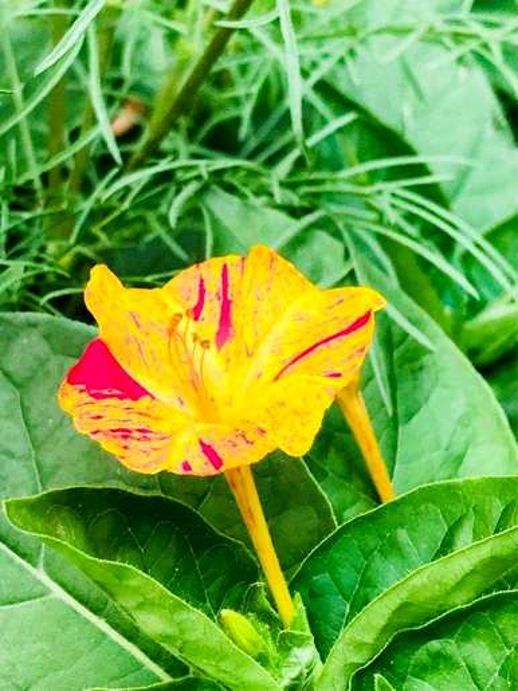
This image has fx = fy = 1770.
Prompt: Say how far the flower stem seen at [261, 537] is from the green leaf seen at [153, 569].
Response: Roughly 11 mm.

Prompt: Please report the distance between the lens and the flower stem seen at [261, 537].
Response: The camera is 165 mm from the flower stem seen at [261, 537].

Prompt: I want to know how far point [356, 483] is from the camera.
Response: Its depth is about 189 mm.

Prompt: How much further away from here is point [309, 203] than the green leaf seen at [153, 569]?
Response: I'd say 44 mm.

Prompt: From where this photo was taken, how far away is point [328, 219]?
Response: Around 215 mm.

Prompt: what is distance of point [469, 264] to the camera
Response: It's roughly 235 mm from the lens.

